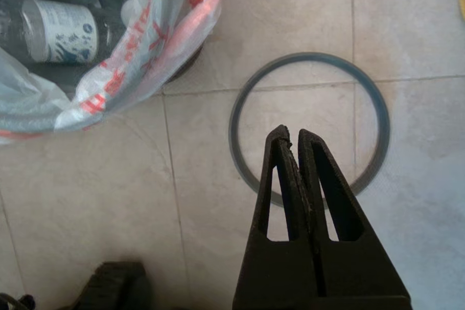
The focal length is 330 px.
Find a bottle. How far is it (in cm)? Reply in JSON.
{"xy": [45, 30], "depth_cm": 33.0}
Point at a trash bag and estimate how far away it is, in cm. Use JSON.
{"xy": [6, 106], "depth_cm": 26.2}
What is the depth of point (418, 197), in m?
0.564
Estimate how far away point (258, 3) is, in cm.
49.7
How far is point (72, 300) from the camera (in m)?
0.614
